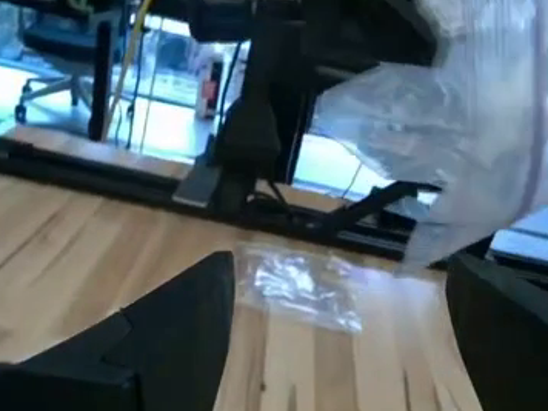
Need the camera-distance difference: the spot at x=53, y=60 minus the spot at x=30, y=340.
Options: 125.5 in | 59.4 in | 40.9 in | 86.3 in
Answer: 86.3 in
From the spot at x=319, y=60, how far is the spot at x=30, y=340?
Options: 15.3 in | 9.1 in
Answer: 15.3 in
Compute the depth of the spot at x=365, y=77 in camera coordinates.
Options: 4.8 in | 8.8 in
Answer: 8.8 in
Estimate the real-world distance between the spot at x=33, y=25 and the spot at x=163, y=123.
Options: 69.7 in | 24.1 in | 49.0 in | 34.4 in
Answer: 34.4 in
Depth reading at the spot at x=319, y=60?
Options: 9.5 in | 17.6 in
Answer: 9.5 in
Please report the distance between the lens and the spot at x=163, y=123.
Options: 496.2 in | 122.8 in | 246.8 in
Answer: 122.8 in
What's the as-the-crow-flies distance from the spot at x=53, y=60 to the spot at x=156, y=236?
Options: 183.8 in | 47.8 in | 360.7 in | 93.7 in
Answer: 93.7 in
